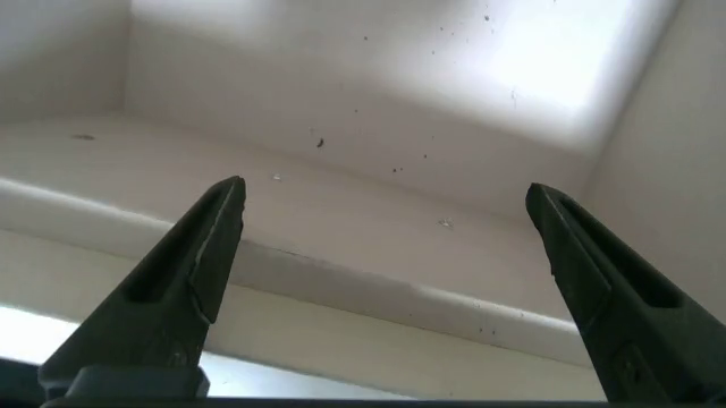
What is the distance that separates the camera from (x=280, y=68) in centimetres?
26.8

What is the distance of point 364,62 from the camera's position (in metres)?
0.28

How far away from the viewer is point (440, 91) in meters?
0.28

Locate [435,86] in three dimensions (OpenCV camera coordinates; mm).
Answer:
(55, -89, 280)

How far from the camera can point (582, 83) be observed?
271 mm

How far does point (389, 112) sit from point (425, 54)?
4.9 centimetres

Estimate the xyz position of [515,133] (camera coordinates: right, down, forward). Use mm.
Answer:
(120, -55, 287)

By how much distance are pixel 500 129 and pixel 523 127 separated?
0.057 ft

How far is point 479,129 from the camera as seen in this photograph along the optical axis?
0.29m

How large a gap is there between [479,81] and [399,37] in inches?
2.67

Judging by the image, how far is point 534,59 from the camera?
0.27 meters

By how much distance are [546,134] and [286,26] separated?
0.691 ft

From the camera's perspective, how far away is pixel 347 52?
27.4cm

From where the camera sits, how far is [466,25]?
0.873 feet

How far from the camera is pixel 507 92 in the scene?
0.28 metres

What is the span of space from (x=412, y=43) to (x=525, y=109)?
0.10 meters

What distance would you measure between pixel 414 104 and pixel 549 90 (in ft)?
0.33

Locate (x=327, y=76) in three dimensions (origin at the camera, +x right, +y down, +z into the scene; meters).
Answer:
(-0.026, -0.096, 0.277)
